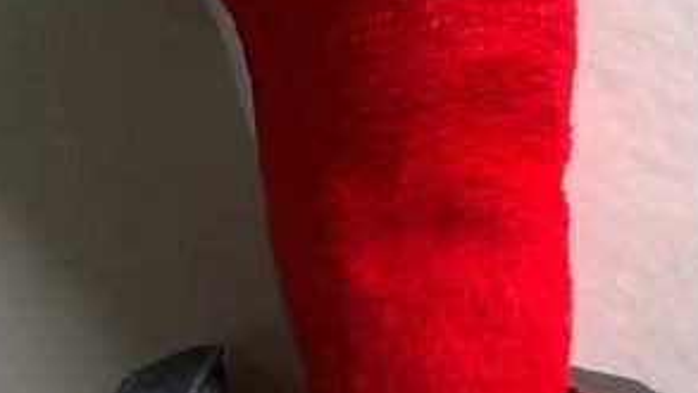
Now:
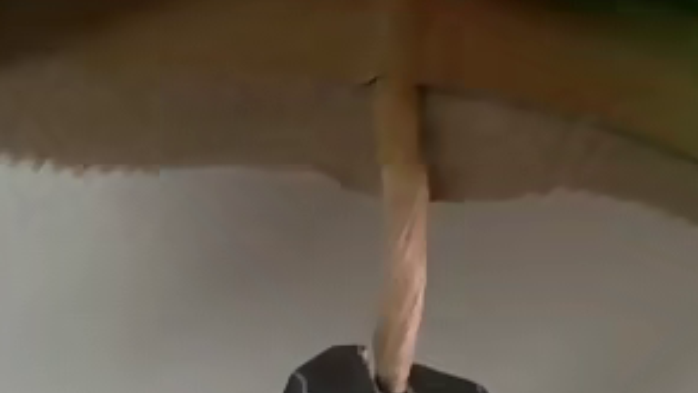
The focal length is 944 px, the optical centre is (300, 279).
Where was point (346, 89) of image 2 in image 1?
out of view
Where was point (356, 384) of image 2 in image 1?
on the gripper
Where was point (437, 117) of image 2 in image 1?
moved
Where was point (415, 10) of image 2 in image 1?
out of view
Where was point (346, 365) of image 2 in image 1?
on the gripper
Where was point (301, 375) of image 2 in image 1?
on the gripper
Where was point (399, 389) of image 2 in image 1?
on the gripper
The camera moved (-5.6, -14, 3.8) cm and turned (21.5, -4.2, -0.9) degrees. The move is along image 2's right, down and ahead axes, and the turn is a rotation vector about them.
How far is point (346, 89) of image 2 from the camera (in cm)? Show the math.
In image 1: out of view, so can't triangulate
Depth by eye: about 10.3 cm
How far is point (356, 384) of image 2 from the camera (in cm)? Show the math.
In image 1: it moves with the camera, so can't triangulate
Depth by eye: about 8.1 cm
